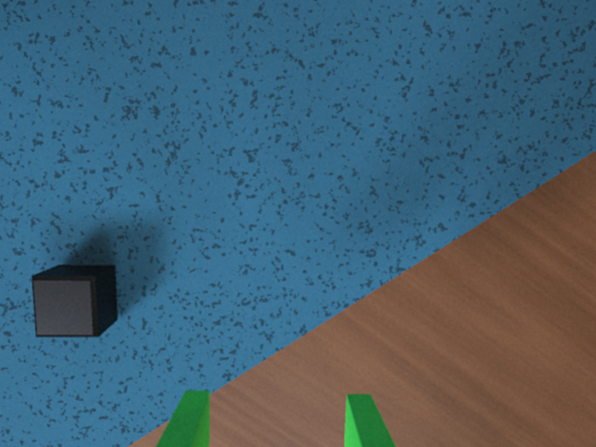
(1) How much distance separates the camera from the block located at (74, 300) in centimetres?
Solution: 12.8 centimetres
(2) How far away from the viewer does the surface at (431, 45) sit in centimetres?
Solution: 14.3 centimetres
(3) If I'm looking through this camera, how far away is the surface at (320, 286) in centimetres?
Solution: 15.0 centimetres
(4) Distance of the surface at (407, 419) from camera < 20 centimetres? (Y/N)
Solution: Y
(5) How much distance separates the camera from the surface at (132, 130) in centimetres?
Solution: 14.1 centimetres
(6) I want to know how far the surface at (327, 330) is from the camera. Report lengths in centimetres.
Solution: 15.2 centimetres
